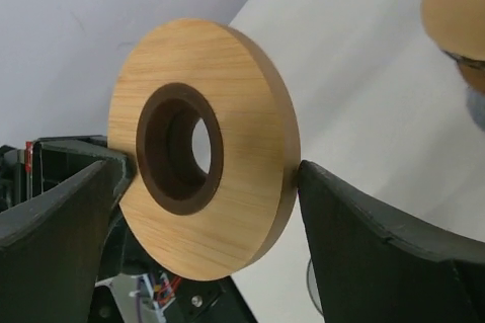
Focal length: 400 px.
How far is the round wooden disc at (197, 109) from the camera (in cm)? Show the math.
True size: about 11.5 cm
Edges: (180, 19), (229, 274)
Apparent size = sqrt((229 - 180)^2 + (274 - 19)^2) = 260 px
Distance from the camera = focal length * true size / apparent size = 400 * 11.5 / 260 = 17.7 cm
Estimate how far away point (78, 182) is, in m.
0.12
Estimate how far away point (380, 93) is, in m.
0.48
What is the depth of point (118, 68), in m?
0.74
